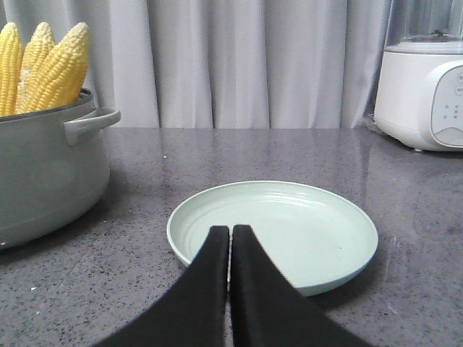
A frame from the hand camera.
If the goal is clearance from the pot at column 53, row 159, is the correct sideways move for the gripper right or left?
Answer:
right
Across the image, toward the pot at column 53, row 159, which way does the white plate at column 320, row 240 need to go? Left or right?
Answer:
left
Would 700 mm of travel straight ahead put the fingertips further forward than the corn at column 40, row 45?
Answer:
yes
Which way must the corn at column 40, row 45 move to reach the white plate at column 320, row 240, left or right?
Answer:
right
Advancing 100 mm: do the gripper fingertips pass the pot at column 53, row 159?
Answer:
no
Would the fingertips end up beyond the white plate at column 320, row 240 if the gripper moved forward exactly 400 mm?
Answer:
yes
